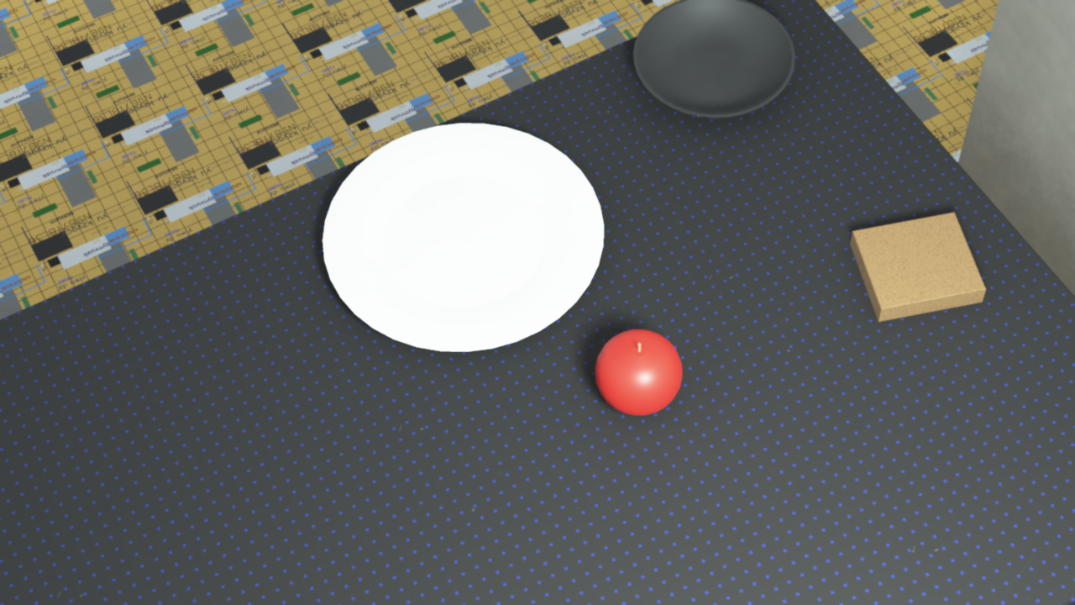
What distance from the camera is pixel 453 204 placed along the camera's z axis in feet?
5.770

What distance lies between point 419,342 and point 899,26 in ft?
4.957

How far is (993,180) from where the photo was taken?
2.382 m

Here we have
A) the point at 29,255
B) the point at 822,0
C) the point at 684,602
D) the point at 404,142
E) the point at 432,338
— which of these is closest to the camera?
the point at 684,602

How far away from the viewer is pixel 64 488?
1.609m

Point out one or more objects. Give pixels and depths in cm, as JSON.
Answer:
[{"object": "plate", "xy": [463, 237], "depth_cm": 173.8}, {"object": "bowl", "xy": [714, 57], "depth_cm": 184.9}]

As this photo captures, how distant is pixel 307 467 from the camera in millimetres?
1614

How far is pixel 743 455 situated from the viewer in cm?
160.8

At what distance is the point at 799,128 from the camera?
1.802 metres

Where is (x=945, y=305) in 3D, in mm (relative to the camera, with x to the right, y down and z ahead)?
(358, 3, 1678)

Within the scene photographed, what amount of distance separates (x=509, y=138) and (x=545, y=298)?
18.4cm

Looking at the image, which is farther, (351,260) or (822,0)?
(822,0)

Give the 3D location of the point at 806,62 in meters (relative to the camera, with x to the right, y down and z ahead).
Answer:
(0.261, -0.232, 1.847)

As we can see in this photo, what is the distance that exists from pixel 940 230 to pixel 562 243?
13.31 inches

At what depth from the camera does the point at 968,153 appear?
2.410 m

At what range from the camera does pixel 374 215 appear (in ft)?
5.740

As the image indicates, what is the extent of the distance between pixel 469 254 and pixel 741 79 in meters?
0.326

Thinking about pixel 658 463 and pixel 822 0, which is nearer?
pixel 658 463
